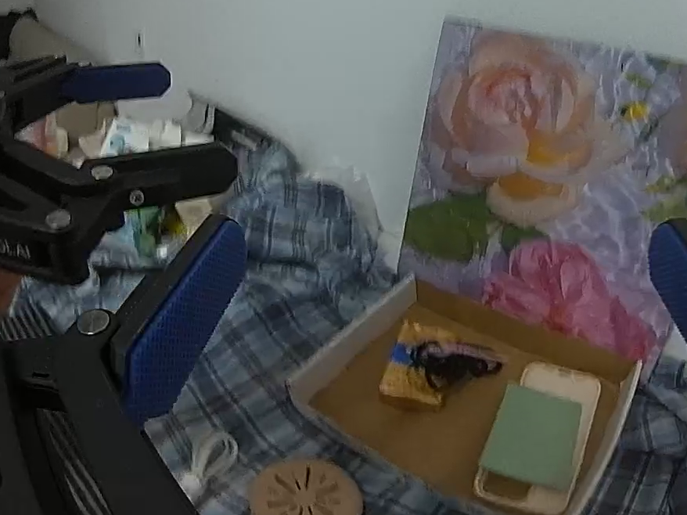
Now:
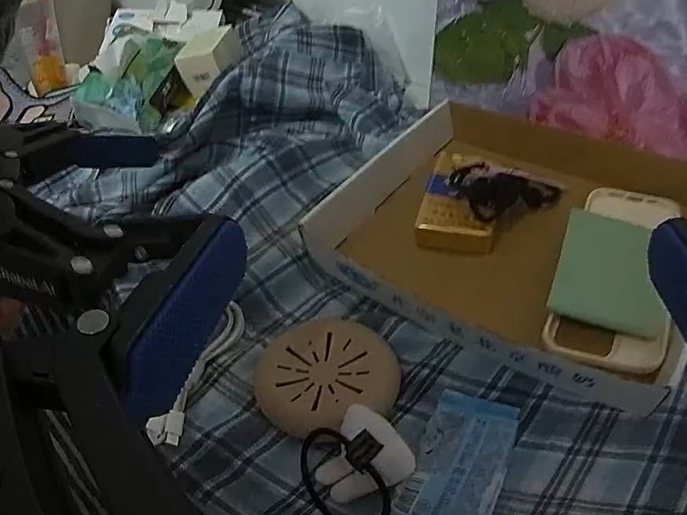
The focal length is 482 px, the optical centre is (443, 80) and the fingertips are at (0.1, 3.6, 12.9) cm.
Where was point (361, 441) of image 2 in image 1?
out of view
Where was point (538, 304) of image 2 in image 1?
[472, 460]
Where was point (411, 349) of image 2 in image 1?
[372, 484]
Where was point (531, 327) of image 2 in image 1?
[465, 478]
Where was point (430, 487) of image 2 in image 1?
out of view
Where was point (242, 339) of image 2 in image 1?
[237, 463]
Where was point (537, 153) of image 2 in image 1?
[486, 326]
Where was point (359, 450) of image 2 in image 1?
out of view
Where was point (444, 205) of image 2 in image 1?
[405, 373]
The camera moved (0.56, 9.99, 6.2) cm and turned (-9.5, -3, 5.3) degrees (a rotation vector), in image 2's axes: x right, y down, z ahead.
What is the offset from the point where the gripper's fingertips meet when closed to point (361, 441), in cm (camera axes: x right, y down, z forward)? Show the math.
In image 1: out of view, so can't triangulate
Depth ≈ 16.6 cm
Right of the camera ≈ -3.6 cm
Down from the camera ≈ 15.9 cm
From the fingertips = (right, down, depth) - fingertips = (-3.6, 15.9, 16.6) - (0.1, 3.6, 12.9) = (-3.7, 12.3, 3.7) cm
Would closing now pinch that exact spot? no
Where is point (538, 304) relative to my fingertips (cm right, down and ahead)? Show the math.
In image 1: (472, 460)
Lens distortion: too large to triangulate
Depth ≈ 26.9 cm
Right of the camera ≈ 5.8 cm
Down from the camera ≈ 13.8 cm
From the fingertips = (right, down, depth) - fingertips = (5.8, 13.8, 26.9) - (0.1, 3.6, 12.9) = (5.7, 10.2, 14.0) cm
Would closing now pinch that exact spot? no
